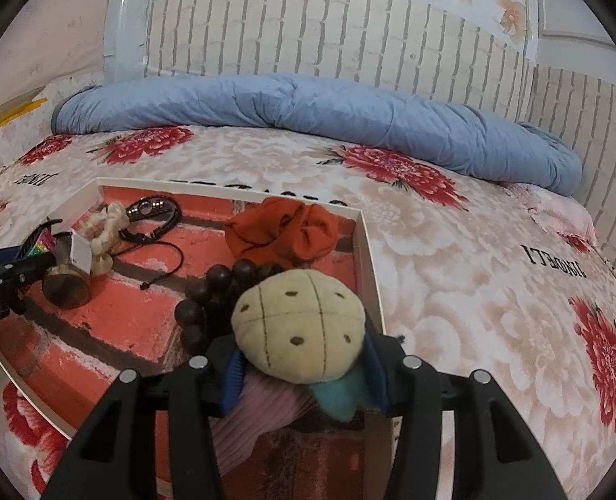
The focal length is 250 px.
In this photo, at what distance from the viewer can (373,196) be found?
32.2cm

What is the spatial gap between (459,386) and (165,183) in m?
0.290

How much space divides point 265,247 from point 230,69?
1.010m

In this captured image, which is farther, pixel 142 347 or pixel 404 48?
pixel 404 48

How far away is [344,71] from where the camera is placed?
786 mm

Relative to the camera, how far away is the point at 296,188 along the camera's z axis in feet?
1.044

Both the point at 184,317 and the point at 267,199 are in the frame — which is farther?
the point at 267,199

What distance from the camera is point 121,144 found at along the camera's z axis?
16.56 inches

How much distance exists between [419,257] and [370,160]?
11.70 inches

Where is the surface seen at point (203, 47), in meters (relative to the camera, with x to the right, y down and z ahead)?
(-0.437, -0.860, 0.720)

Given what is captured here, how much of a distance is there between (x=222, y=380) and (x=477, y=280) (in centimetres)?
24.7

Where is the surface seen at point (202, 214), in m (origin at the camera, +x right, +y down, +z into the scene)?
(-0.110, -0.038, 0.243)

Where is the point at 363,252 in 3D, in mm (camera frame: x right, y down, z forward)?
(46, 2, 200)

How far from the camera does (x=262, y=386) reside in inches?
3.33

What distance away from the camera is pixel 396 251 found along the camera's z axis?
0.242 m

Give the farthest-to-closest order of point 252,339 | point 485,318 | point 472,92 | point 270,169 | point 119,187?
point 472,92 → point 270,169 → point 119,187 → point 485,318 → point 252,339

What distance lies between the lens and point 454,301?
7.54 inches

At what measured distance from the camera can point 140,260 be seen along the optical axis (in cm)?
18.0

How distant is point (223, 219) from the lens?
24.3 centimetres

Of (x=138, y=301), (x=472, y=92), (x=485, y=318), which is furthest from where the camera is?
(x=472, y=92)

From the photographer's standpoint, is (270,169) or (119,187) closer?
(119,187)

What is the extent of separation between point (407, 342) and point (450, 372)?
0.042 m

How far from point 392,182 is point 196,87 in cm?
55.9
